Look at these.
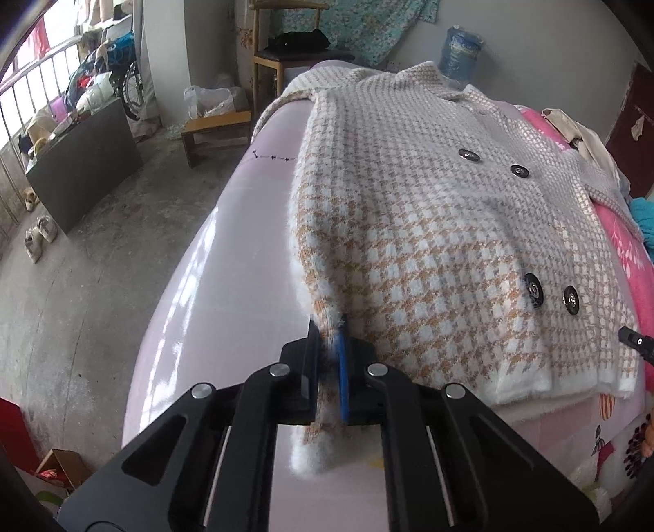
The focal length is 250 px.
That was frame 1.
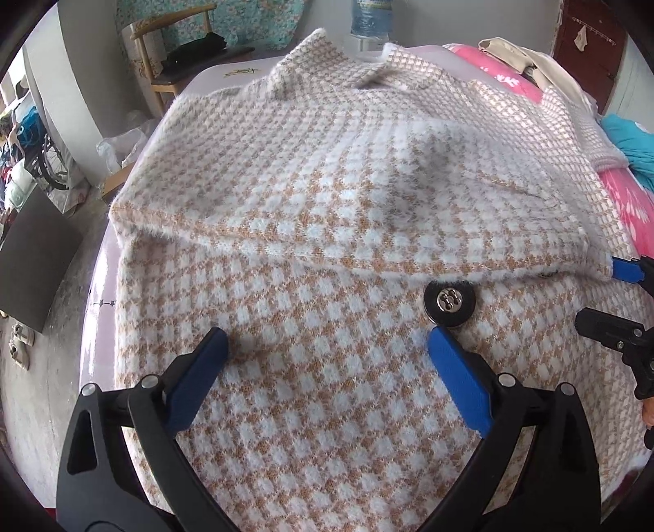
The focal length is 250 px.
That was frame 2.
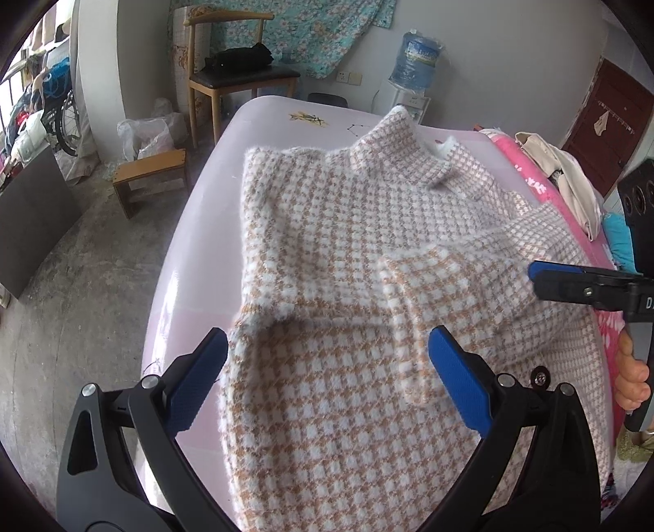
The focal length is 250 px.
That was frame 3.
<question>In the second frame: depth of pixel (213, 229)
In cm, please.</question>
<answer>~12.1 centimeters</answer>
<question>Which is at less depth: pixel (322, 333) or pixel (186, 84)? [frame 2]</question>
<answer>pixel (322, 333)</answer>
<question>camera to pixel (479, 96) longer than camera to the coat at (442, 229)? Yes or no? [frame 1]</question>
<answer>yes</answer>
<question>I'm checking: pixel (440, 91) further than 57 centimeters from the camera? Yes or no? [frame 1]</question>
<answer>no</answer>
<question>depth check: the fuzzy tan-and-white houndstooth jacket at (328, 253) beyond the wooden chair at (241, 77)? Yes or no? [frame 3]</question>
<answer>no</answer>
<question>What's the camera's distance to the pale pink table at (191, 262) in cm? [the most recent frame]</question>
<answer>~18.9 centimeters</answer>
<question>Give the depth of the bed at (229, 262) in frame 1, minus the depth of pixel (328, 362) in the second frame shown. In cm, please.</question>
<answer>4.7 centimeters</answer>
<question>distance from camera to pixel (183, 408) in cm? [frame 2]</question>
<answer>~6.3 centimeters</answer>
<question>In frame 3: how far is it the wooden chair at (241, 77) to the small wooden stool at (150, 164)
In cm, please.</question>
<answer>~47.5 centimeters</answer>
